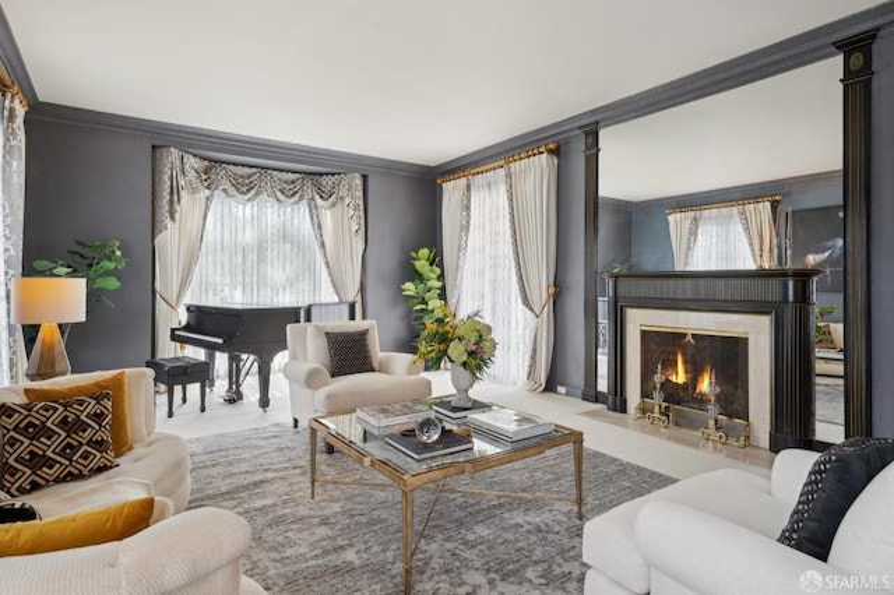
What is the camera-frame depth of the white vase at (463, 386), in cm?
300.6
